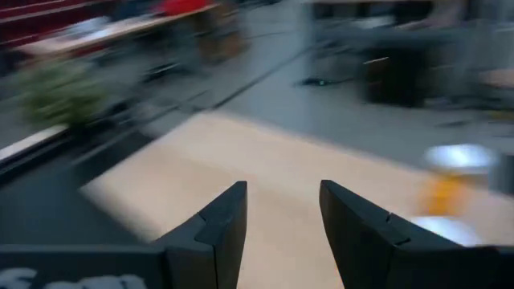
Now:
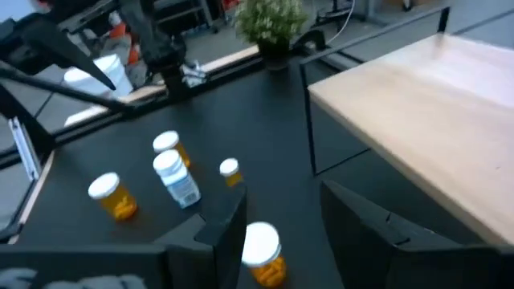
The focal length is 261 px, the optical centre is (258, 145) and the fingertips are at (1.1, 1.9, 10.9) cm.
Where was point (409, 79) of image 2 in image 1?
[187, 159]
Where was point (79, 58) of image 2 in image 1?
out of view
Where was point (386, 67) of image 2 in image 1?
[162, 149]
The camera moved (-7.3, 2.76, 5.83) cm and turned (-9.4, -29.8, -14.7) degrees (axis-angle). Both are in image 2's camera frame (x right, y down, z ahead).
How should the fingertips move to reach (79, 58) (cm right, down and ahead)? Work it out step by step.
Match in image 1: out of view, so can't triangulate
Estimated depth ≈ 24.7 cm
Right of the camera ≈ -17.2 cm
Down from the camera ≈ -8.4 cm
From the fingertips = (right, down, depth) - fingertips = (-17.2, -8.4, 24.7) - (1.1, 1.9, 10.9) = (-18.3, -10.3, 13.8) cm
Is that point where the fingertips would close? no
